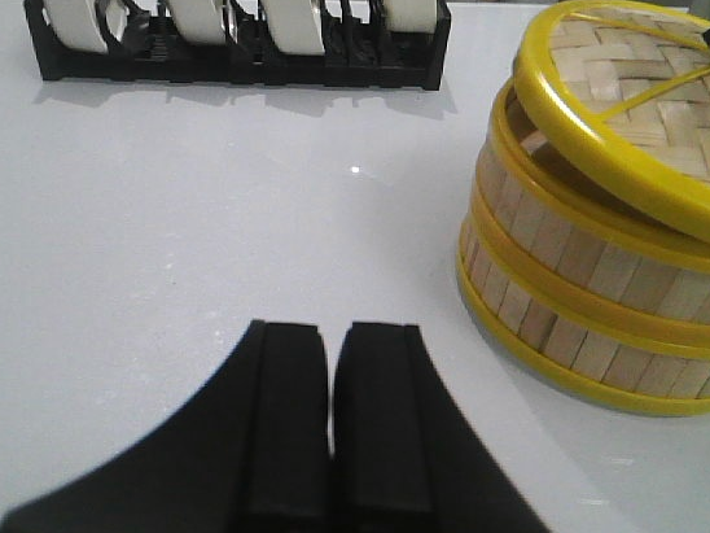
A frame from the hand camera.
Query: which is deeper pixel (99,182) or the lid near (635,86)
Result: pixel (99,182)
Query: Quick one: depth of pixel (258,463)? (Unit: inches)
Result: 3.1
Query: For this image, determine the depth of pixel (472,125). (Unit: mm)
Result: 618
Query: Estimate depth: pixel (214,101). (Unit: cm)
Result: 61.2
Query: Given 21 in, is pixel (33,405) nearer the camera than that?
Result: yep
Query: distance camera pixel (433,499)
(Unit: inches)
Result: 2.9
